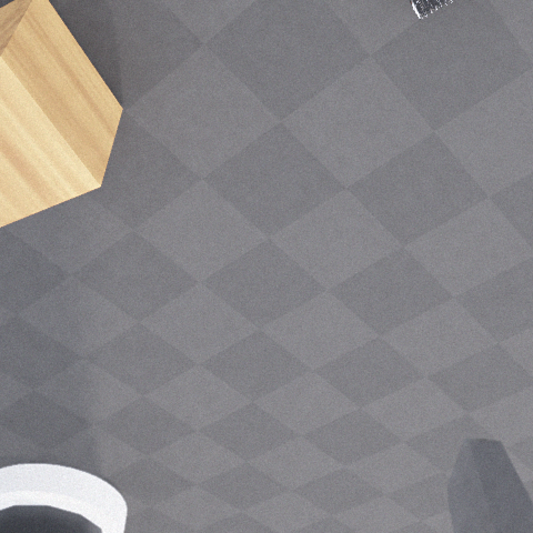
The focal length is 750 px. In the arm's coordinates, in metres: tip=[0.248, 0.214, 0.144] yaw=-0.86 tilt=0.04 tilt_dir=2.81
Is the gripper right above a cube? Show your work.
Cube: at (3, 117)
Where the gripper would land: (222, 2)
Offset right in the picture ≈ -0.060 m
Offset up in the picture ≈ -0.014 m
Picture right, in the arm's axes = (cos(yaw), sin(yaw)) = (cos(-0.86), sin(-0.86)) = (0.652, -0.758)
Picture up, in the arm's axes = (-sin(yaw), cos(yaw)) = (0.758, 0.652)
Move = offset right × picture right + offset up × picture up = -0.060 × (0.652, -0.758) + (-0.014) × (0.758, 0.652) = (-0.050, 0.036) m
New position = tip + move = (0.248, 0.214) + (-0.050, 0.036) = (0.198, 0.250) m
Distance to move = √((-0.050)² + 0.036²) = 0.062 m
Lined up (within 0.02 m)? 0.062 ≥ 0.02, so no
